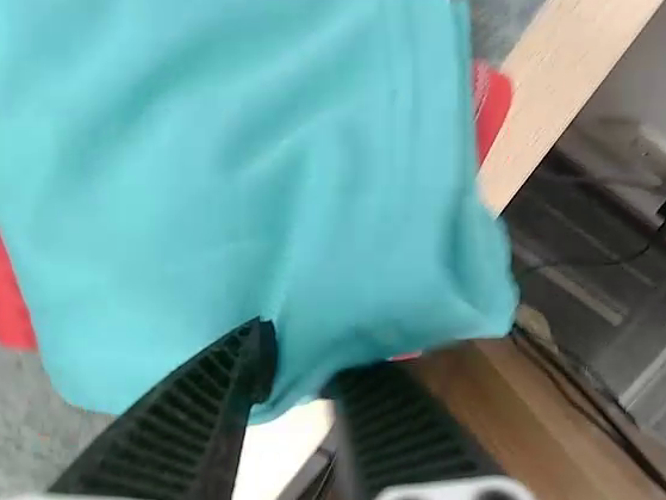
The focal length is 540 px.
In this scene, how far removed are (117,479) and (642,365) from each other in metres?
1.52

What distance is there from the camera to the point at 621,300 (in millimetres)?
1289

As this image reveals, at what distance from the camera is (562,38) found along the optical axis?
21.4 cm

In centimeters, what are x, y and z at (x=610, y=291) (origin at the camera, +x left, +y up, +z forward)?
(-63.7, -9.6, 127.8)

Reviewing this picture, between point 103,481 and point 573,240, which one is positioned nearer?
point 103,481

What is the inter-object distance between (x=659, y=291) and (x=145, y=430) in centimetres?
143.5

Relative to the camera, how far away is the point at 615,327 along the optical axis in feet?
4.31

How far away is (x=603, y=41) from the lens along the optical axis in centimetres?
21.7

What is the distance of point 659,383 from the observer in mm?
1375

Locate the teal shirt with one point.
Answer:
(235, 178)

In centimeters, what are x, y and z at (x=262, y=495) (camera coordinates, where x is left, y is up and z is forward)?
(3.5, -12.3, 26.9)

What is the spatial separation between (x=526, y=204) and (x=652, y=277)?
1.181 feet

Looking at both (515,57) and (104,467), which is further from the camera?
(515,57)

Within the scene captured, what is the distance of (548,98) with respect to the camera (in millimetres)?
224

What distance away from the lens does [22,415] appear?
9.62 inches

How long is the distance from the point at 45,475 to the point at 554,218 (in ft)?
3.77

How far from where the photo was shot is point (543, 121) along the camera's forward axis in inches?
9.02

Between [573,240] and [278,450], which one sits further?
[573,240]
